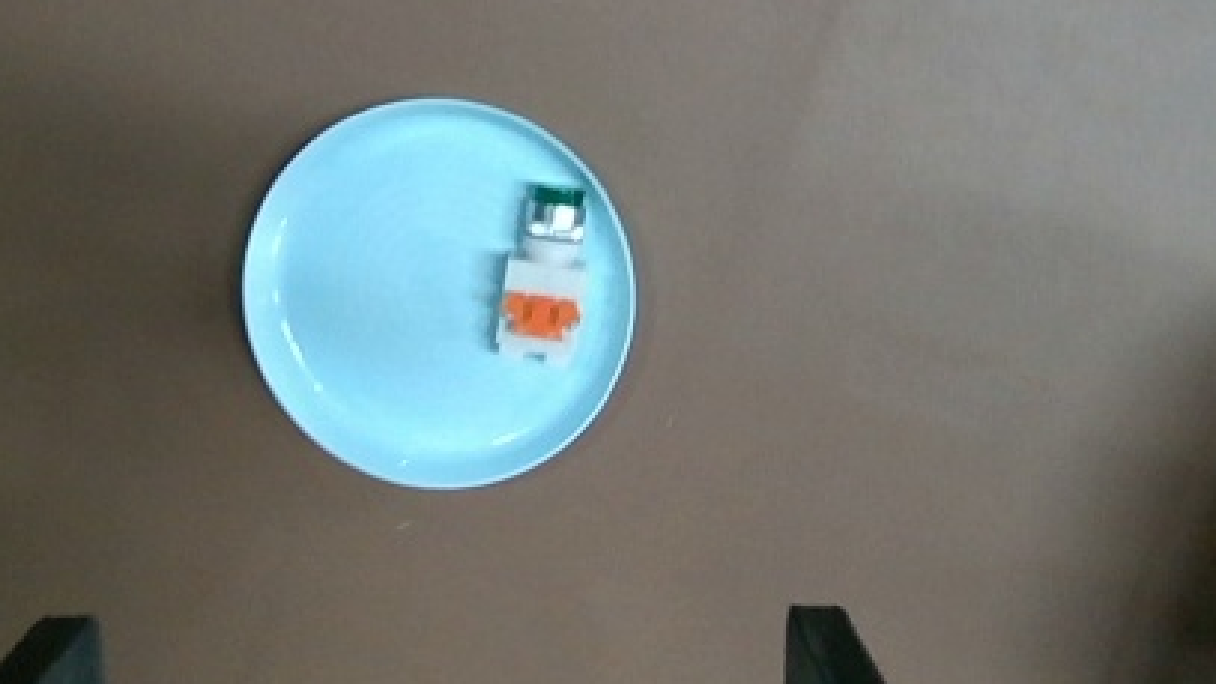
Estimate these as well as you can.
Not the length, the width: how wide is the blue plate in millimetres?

186 mm.

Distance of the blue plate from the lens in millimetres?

553 mm.

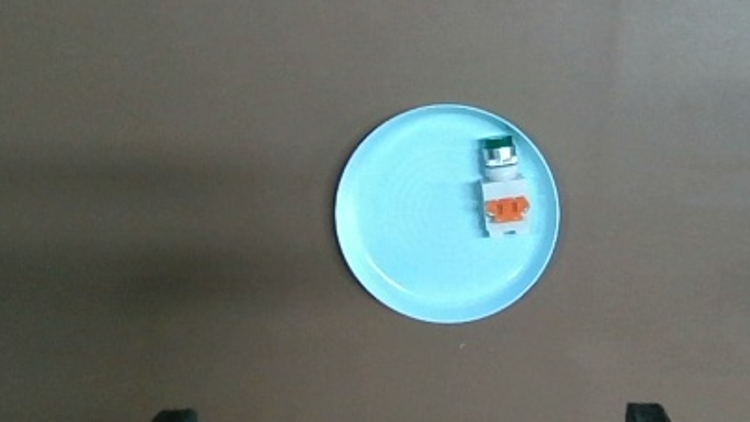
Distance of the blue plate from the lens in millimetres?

614 mm.

